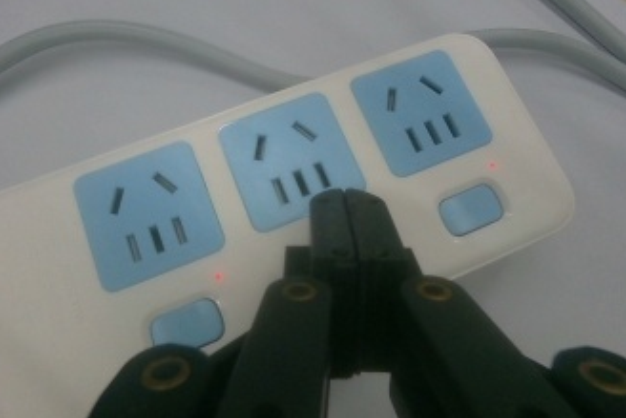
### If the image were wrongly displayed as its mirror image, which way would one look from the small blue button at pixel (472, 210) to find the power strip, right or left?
right

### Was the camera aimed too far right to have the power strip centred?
yes

